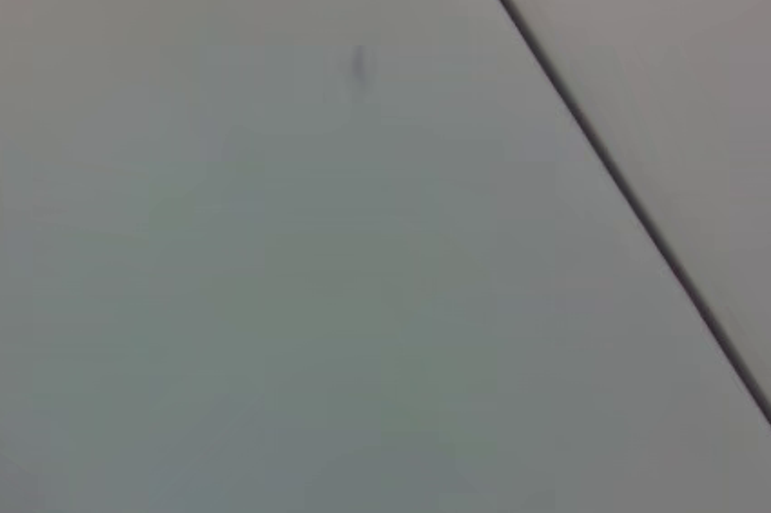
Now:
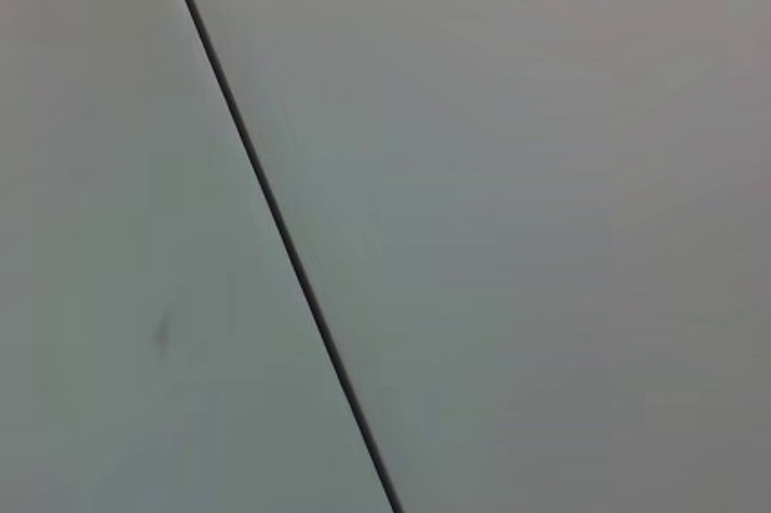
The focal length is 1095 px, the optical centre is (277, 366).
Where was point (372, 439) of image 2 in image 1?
[591, 136]
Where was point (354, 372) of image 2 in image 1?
[561, 72]
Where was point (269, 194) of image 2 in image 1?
out of view
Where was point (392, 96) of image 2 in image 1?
out of view
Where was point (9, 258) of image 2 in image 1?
[186, 21]
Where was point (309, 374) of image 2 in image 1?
[513, 82]
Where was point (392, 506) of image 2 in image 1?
[622, 199]
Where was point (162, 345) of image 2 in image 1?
[355, 80]
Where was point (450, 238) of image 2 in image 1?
out of view
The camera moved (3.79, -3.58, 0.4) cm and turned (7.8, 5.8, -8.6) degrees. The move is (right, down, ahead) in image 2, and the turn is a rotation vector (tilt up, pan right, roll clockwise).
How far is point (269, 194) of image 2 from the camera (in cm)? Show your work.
In image 1: out of view, so can't triangulate
Estimated depth: about 39.9 cm
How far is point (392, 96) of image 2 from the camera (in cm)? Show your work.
In image 1: out of view, so can't triangulate
Estimated depth: about 41.0 cm
